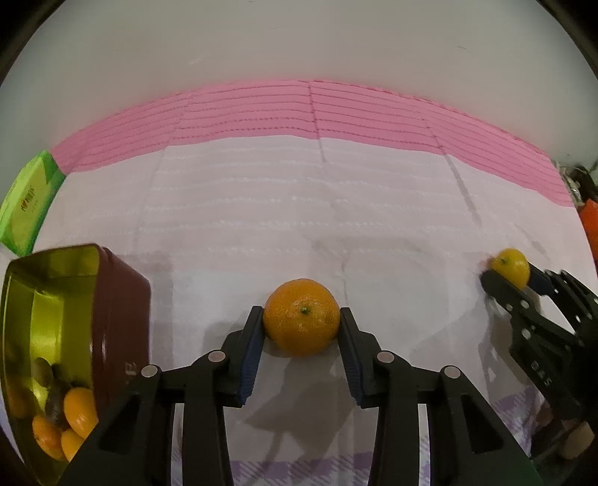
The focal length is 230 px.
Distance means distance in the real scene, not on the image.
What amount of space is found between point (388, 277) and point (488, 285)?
88 mm

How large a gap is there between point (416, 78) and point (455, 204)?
9.06 inches

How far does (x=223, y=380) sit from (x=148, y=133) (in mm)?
271

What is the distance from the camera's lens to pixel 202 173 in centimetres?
16.7

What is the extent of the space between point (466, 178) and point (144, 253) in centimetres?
29.4

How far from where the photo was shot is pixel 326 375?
11.0 centimetres

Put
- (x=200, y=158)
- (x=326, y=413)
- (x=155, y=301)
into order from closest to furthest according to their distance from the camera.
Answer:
1. (x=326, y=413)
2. (x=155, y=301)
3. (x=200, y=158)

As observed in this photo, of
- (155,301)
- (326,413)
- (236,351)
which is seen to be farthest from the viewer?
(155,301)

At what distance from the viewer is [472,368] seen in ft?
0.354

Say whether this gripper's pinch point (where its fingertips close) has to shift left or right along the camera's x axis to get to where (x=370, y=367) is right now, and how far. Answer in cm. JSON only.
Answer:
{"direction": "right", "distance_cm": 2.5}

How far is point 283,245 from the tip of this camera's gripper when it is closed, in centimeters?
4.3

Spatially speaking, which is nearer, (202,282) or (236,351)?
(236,351)

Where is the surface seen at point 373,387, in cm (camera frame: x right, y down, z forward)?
(2.4, 4.3, 6.3)

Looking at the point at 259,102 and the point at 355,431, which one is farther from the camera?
the point at 259,102

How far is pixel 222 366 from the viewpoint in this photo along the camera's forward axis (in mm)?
70

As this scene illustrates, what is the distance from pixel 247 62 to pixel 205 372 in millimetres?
335

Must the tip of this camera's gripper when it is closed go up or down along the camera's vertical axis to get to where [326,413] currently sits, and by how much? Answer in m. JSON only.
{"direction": "down", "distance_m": 0.050}

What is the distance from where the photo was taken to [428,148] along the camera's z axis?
0.654ft

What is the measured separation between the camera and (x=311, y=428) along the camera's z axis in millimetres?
95

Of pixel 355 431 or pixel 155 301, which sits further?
pixel 155 301

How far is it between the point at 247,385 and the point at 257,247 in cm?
8.7

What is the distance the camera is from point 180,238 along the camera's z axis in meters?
0.141

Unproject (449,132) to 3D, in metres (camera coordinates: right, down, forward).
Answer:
(0.196, -0.158, 0.223)

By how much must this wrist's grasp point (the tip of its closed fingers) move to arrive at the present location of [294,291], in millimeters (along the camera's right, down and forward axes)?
(-2, -18, -30)

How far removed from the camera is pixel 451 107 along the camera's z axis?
259 millimetres

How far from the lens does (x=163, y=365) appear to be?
10.5 cm

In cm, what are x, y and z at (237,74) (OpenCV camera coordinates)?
(-8.5, -24.5, 23.6)
